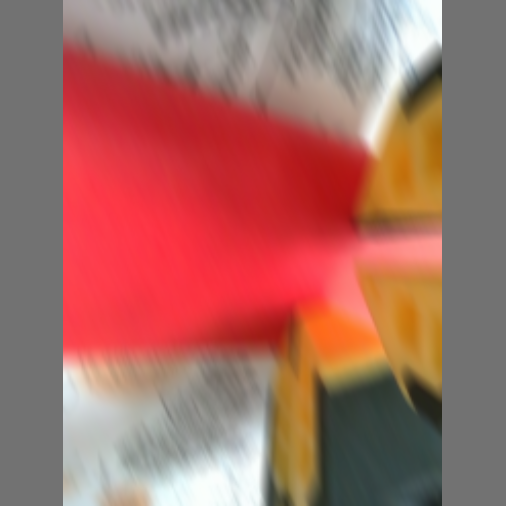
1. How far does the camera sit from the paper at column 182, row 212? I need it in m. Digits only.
0.084
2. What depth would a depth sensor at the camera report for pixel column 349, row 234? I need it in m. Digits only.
0.106
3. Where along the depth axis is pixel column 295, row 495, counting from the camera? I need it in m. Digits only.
0.090
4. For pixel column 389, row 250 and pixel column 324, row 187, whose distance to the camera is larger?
pixel column 389, row 250
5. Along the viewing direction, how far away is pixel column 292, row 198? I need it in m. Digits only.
0.092
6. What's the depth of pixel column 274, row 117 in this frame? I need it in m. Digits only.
0.081
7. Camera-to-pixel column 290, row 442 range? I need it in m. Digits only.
0.105
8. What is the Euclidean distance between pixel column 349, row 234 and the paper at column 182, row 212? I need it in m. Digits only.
0.057
